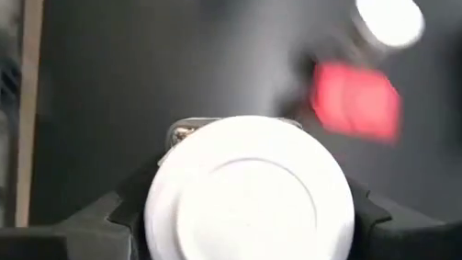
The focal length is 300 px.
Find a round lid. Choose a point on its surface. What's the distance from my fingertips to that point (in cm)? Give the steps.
Where the fingertips would meet: pixel (227, 166), depth: about 10.9 cm
Round lid: pixel (249, 212), depth: about 7.5 cm
Ahead = object depth - fingertip depth = 7.5 - 10.9 = -3.4 cm
Right of the fingertips: about 0.2 cm
Down from the fingertips: about 0.6 cm
Straight-line distance = sqrt(ahead^2 + right^2 + down^2) = sqrt((-3.4)^2 + 0.2^2 + 0.6^2) = 3.5 cm
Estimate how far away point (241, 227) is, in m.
0.074
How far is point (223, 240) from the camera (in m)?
0.074
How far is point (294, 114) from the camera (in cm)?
33.7
